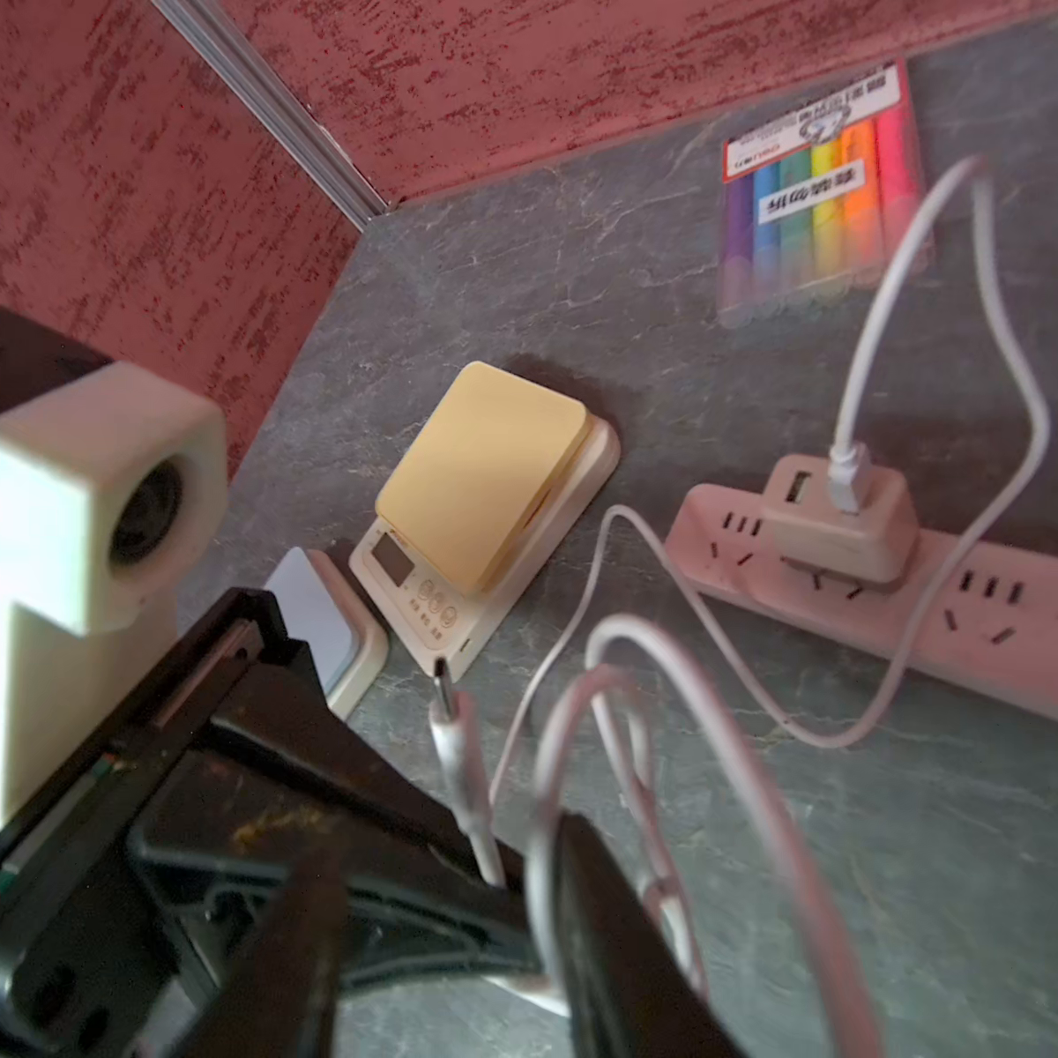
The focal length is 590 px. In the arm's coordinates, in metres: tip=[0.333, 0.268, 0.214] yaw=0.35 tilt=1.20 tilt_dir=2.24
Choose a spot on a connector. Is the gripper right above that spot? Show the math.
Connector: pixel (860, 545)
Where the gripper would land: (781, 928)
Error right in the picture: about 0.071 m
Error up in the picture: about 0.095 m
Picture right, in the arm's axes = (cos(yaw), sin(yaw)) = (cos(0.35), sin(0.35)) = (0.939, 0.343)
Picture up, in the arm's axes = (-sin(yaw), cos(yaw)) = (-0.343, 0.939)
Move = error right * picture right + error up * picture up = 0.071 * (0.939, 0.343) + 0.095 * (-0.343, 0.939) = (0.034, 0.114) m
New position = tip + move = (0.333, 0.268) + (0.034, 0.114) = (0.367, 0.382) m
Length of the move = sqrt(0.034^2 + 0.114^2) = 0.119 m
Lined up (within 0.02 m)? 0.119 >= 0.02, so no
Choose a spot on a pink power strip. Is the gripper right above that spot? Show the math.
Pink power strip: pixel (1037, 637)
Where the gripper would land: (781, 928)
Error right in the picture: about 0.105 m
Error up in the picture: about 0.069 m
Picture right, in the arm's axes = (cos(yaw), sin(yaw)) = (cos(0.35), sin(0.35)) = (0.939, 0.343)
Picture up, in the arm's axes = (-sin(yaw), cos(yaw)) = (-0.343, 0.939)
Move = error right * picture right + error up * picture up = 0.105 * (0.939, 0.343) + 0.069 * (-0.343, 0.939) = (0.075, 0.101) m
New position = tip + move = (0.333, 0.268) + (0.075, 0.101) = (0.408, 0.369) m
Length of the move = sqrt(0.075^2 + 0.101^2) = 0.126 m
Lined up (within 0.02 m)? 0.126 >= 0.02, so no
